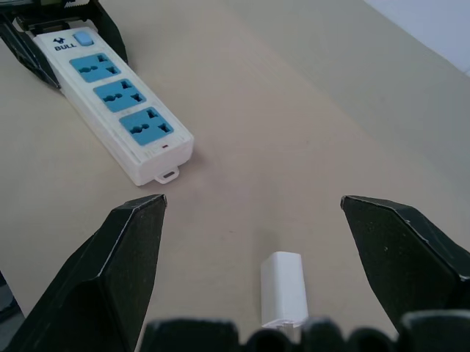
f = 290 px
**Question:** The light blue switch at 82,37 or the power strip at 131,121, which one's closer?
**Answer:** the power strip

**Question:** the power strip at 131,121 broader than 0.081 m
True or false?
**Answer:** false

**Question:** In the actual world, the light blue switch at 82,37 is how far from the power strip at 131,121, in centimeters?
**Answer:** 11 cm

